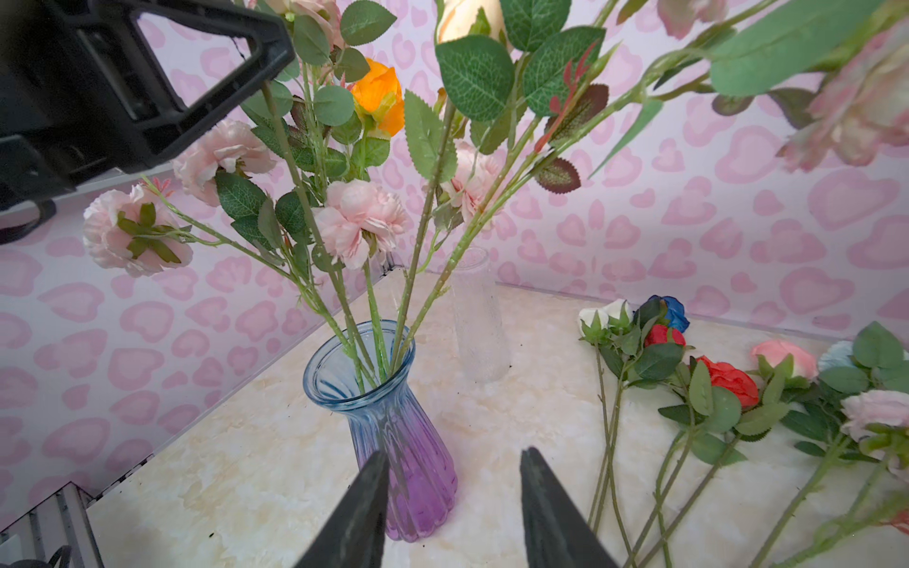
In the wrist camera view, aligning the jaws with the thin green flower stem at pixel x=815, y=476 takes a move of 0.365m right and 0.213m down.
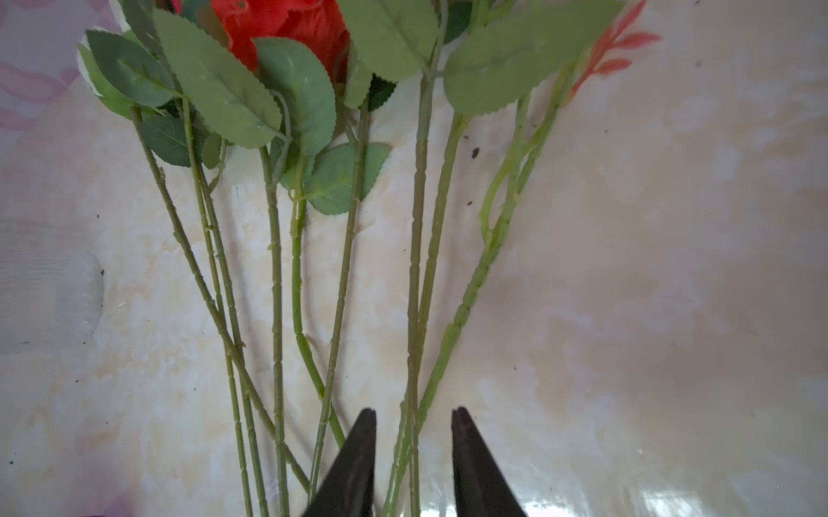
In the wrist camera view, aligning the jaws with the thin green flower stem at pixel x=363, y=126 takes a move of 0.024m left and 0.077m up.
